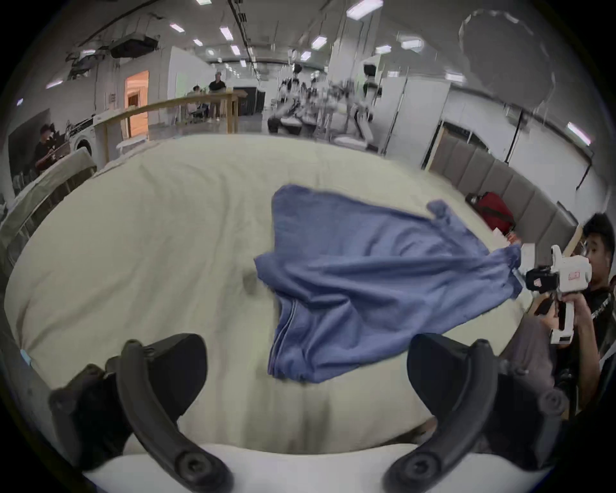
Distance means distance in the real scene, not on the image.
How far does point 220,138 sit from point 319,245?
2.708 feet

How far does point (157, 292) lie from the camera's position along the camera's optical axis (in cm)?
15.1

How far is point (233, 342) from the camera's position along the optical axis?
5.53 inches

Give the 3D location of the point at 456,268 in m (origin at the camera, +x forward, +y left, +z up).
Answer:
(0.256, -0.266, -0.038)

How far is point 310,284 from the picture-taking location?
0.182 meters

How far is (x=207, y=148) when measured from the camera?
55.8 cm

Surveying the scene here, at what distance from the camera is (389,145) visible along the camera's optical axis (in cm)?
290.7

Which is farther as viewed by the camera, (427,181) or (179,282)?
(427,181)

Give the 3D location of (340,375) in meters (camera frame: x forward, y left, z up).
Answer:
(0.137, -0.029, -0.116)

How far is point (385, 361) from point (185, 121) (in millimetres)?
7342

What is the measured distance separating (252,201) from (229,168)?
19.4 centimetres

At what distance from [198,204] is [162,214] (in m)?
0.068

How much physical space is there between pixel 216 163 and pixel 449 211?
0.726 metres

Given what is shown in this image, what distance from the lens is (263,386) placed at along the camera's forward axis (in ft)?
0.389

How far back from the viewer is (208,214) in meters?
0.263

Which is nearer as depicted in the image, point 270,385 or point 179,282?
point 270,385

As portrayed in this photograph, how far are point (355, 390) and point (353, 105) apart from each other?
2756 mm

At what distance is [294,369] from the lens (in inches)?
5.09

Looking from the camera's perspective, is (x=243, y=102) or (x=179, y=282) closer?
(x=179, y=282)

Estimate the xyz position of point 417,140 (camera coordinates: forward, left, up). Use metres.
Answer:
(2.253, -1.753, 1.703)

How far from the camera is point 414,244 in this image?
0.985ft

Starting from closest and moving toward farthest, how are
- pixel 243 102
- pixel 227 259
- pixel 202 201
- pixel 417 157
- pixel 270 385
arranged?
pixel 270 385
pixel 227 259
pixel 202 201
pixel 417 157
pixel 243 102

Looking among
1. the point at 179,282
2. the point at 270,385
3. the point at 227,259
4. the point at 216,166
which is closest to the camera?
the point at 270,385
